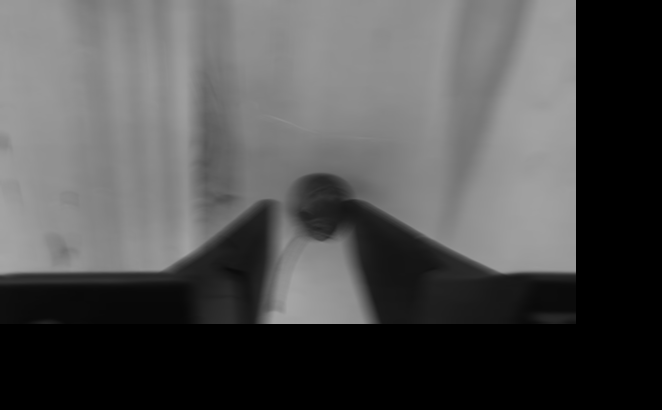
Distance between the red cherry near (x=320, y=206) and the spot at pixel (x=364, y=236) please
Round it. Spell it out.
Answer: Two centimetres.
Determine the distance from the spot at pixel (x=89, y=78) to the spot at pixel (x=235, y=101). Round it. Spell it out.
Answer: Five centimetres.
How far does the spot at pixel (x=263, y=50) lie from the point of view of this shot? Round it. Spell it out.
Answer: Ten centimetres.
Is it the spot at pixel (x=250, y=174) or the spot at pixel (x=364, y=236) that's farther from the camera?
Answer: The spot at pixel (x=250, y=174).
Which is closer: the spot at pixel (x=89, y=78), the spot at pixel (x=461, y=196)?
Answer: The spot at pixel (x=89, y=78).
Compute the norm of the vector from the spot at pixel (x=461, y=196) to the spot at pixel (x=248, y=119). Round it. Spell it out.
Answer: Ten centimetres.
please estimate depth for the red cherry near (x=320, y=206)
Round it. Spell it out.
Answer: Ten centimetres.
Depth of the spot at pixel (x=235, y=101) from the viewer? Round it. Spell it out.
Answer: Eleven centimetres.
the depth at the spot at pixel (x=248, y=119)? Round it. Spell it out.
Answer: Eleven centimetres.
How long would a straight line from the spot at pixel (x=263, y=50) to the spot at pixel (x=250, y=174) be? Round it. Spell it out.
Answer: Five centimetres.
